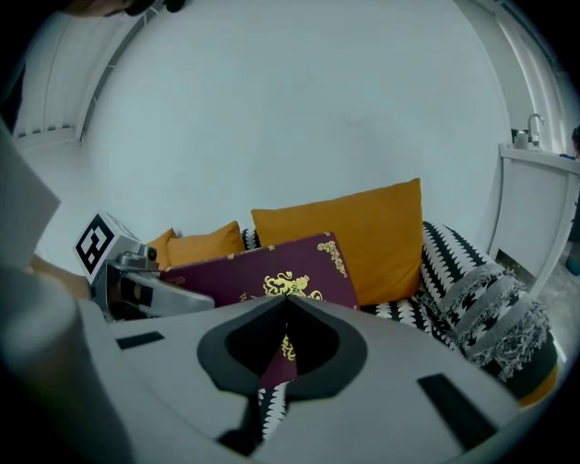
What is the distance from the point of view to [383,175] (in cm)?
44.6

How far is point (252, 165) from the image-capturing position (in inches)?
20.30

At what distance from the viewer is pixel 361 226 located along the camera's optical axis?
353mm

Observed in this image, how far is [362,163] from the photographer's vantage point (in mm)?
444

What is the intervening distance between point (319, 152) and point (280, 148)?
0.145 m

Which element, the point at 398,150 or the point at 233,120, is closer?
the point at 398,150

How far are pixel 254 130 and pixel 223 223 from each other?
0.445 meters

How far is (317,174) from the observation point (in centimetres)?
49.1

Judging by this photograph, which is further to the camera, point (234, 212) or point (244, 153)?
point (234, 212)

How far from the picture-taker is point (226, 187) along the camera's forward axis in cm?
57.4

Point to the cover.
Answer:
(265, 270)

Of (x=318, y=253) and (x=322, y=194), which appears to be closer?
(x=318, y=253)

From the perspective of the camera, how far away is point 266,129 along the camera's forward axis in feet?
1.471

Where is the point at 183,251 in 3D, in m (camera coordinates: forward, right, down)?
(0.544, -0.485, 0.092)

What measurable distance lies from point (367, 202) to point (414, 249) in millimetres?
200

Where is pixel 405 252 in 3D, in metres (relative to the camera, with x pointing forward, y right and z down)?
(0.326, 0.327, 0.060)

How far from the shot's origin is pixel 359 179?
18.47 inches

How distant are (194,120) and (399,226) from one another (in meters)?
0.913
